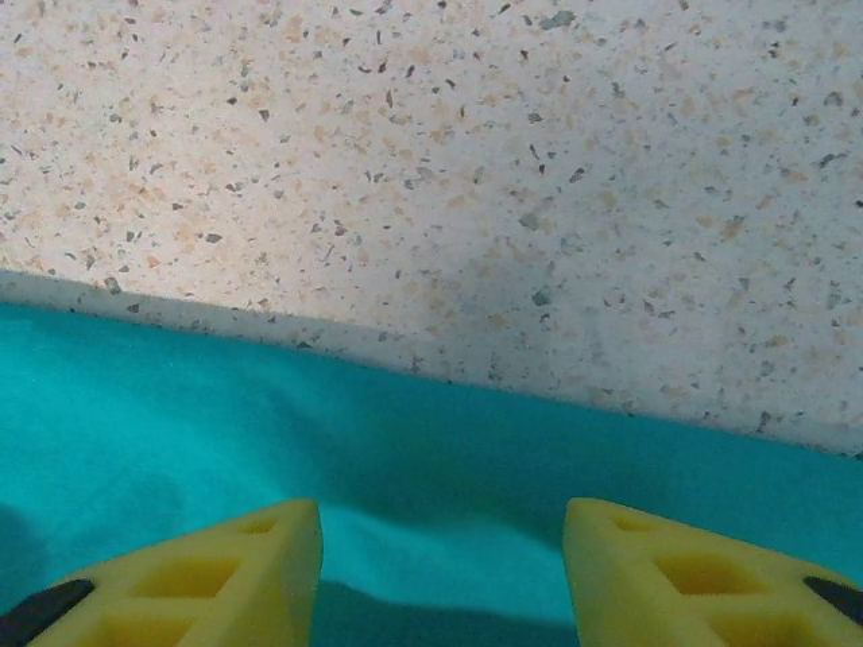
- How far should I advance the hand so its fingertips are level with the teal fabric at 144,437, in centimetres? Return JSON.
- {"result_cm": 2.9}
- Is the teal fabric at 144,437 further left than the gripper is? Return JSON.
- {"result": true}
